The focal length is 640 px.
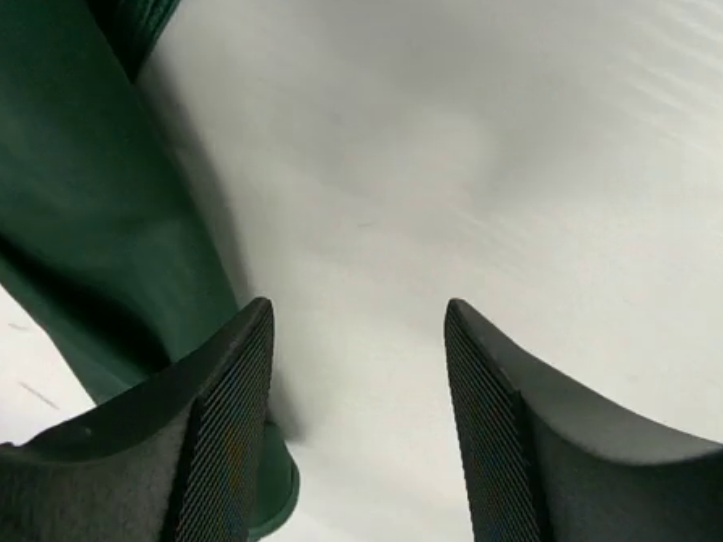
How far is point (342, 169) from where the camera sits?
6.65 inches

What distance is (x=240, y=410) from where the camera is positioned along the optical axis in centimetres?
10.9

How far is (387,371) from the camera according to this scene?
225mm

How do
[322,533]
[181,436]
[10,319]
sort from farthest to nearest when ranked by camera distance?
[322,533] > [10,319] > [181,436]

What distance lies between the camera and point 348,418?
25.6 centimetres

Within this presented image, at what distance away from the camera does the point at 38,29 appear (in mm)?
136

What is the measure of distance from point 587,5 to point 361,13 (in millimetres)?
47

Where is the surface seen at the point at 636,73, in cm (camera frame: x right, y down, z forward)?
(5.6, -4.0, 12.6)

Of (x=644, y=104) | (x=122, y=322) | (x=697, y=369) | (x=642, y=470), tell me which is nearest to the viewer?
(x=642, y=470)

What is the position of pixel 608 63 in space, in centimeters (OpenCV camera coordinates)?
(5.1, -4.2, 12.6)

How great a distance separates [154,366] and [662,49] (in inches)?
7.20

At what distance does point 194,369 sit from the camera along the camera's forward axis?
0.101 meters

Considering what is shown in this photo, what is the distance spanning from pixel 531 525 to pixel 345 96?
10.8 centimetres

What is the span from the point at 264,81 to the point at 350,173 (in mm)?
32

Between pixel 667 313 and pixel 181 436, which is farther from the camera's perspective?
pixel 667 313

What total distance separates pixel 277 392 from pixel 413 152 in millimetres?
138

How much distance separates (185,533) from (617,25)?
0.377ft

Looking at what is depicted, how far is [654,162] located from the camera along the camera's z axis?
138mm

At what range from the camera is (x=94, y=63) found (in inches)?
5.73

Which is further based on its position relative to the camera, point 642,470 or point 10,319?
point 10,319

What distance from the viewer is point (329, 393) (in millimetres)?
248

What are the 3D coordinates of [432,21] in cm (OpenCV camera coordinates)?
(1.5, -5.3, 13.2)

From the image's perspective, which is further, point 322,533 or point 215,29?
point 322,533
